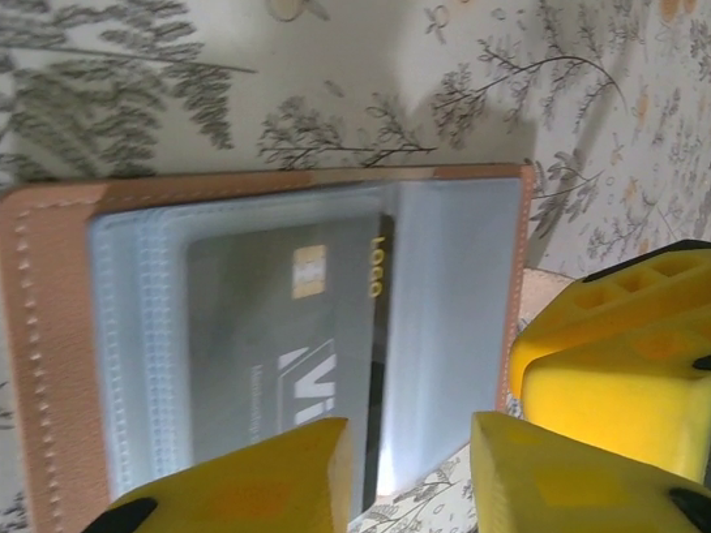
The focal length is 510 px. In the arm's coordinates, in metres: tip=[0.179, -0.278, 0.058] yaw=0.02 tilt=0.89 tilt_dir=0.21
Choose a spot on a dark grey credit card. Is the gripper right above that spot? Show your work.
Dark grey credit card: pixel (294, 331)
Spot straight below the gripper: (300, 381)
Offset right in the picture ≈ -0.001 m
Offset up in the picture ≈ 0.013 m
Picture right, in the arm's axes = (cos(yaw), sin(yaw)) = (cos(0.02), sin(0.02)) = (1.000, 0.020)
Picture up, in the arm's axes = (-sin(yaw), cos(yaw)) = (-0.020, 1.000)
Move = offset right × picture right + offset up × picture up = -0.001 × (1.000, 0.020) + 0.013 × (-0.020, 1.000) = (-0.001, 0.013) m
Goal = tip + move = (0.179, -0.278) + (-0.001, 0.013) = (0.178, -0.265) m
Length of the move = √((-0.001)² + 0.013²) = 0.013 m
Lined up (within 0.02 m)? 0.013 < 0.02, so yes
